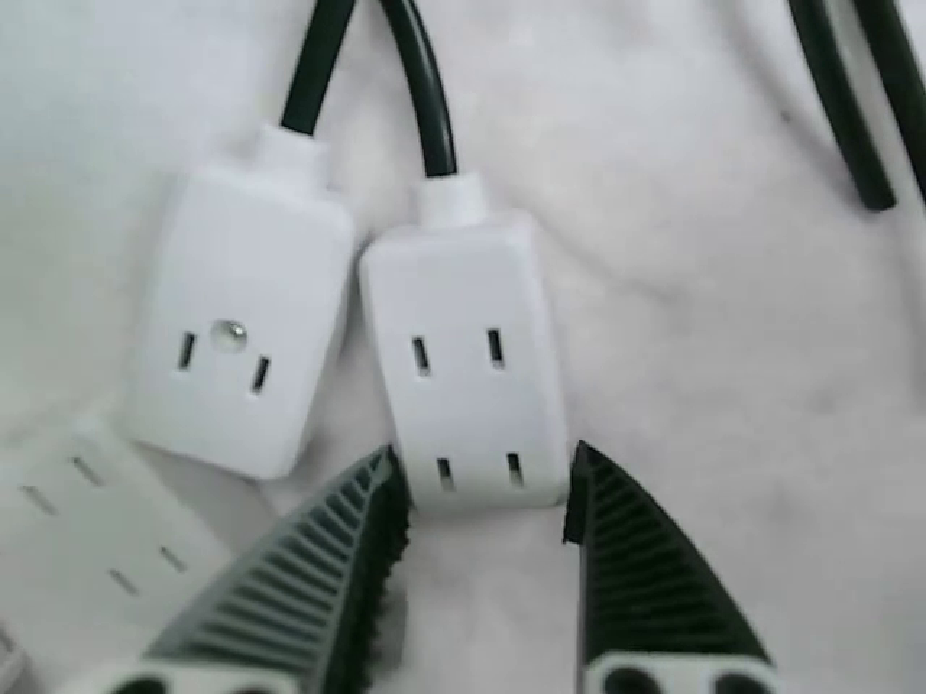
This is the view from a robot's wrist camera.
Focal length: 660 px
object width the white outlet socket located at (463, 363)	2.9 centimeters
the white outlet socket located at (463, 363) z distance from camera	10.8 centimeters
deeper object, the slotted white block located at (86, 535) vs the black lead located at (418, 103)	The slotted white block
